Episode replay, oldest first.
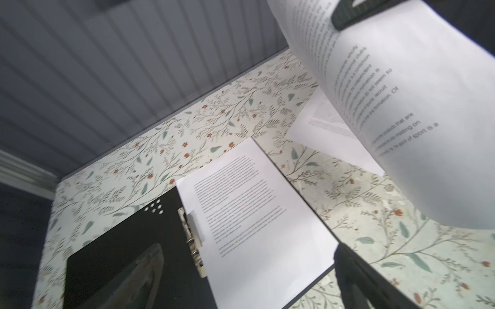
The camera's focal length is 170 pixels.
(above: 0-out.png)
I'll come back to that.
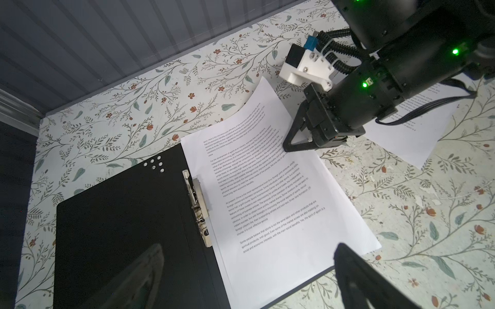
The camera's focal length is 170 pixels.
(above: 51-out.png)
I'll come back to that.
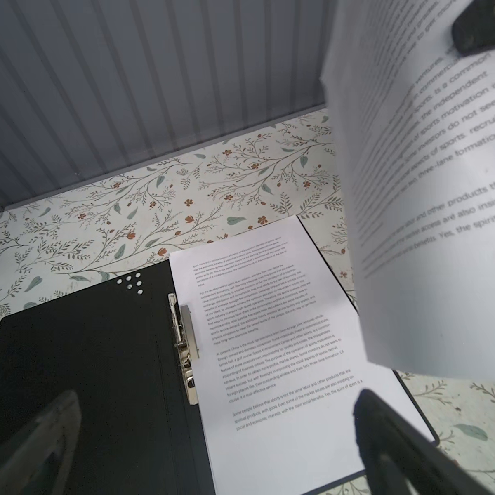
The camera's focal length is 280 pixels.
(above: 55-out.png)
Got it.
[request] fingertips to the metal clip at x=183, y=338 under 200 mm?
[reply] no
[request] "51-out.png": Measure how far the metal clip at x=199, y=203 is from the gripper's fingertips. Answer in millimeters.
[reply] 224 mm
